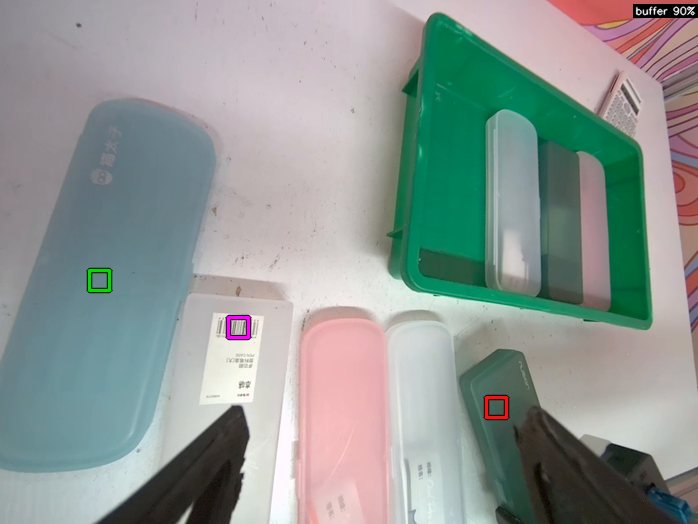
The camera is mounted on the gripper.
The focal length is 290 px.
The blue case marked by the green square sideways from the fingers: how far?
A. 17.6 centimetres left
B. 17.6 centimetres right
A.
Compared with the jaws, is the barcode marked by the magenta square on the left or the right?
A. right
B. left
B.
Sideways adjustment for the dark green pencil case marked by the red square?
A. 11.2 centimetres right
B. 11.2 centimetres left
A.
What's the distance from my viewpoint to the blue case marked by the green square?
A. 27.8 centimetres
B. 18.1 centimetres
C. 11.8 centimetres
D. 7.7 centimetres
B.
